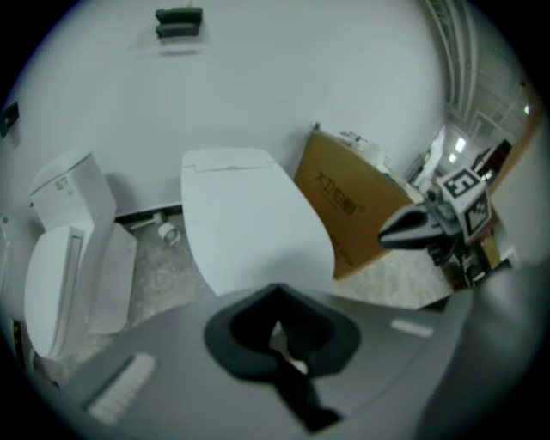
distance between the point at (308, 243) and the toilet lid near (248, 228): 16.0cm.
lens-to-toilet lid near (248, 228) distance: 31.0cm.
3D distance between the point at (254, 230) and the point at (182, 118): 63.8cm.
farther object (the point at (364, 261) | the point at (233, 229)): The point at (364, 261).
